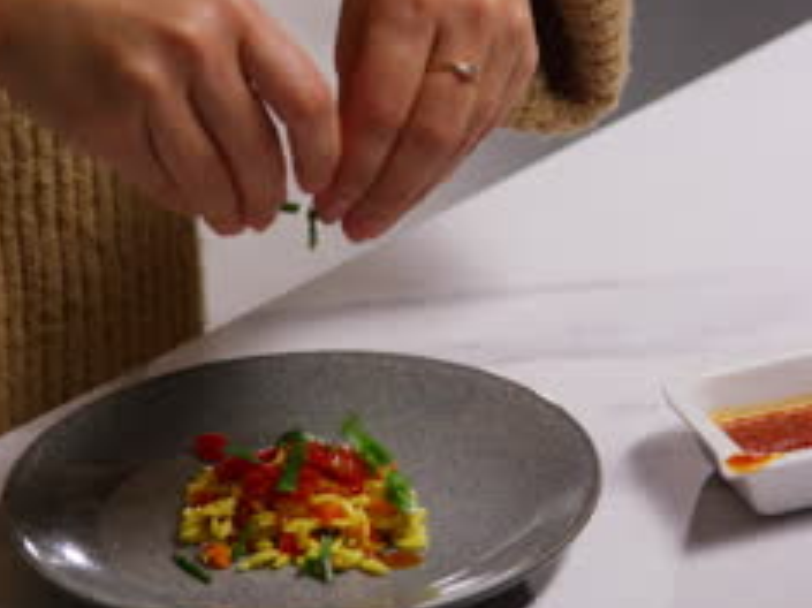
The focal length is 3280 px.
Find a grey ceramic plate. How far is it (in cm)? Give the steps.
Position in the image: (412, 405)
Endpoints: (5, 502), (599, 475)
Size in the image = sqrt((599 - 5)**2 + (502 - 475)**2) = 595 px
True size ~ 25.0 cm
Distance = focal length * true size / size in the image = 3280 * 25.0 / 595 = 137.8 cm
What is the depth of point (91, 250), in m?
1.721
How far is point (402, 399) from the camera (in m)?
1.449
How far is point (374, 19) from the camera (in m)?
1.416
